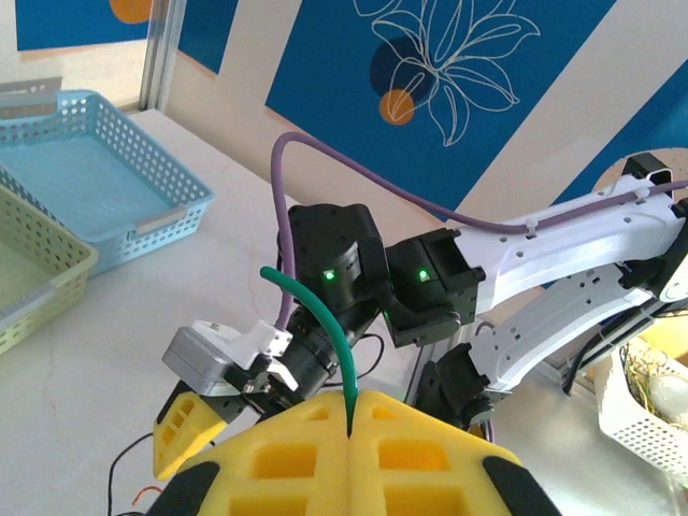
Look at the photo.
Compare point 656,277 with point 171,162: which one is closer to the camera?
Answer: point 656,277
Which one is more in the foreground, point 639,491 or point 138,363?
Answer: point 138,363
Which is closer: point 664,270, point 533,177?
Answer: point 664,270
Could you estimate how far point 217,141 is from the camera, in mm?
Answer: roughly 899 mm
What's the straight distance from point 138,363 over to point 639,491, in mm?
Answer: roughly 811 mm
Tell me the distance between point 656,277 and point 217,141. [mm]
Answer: roughly 804 mm
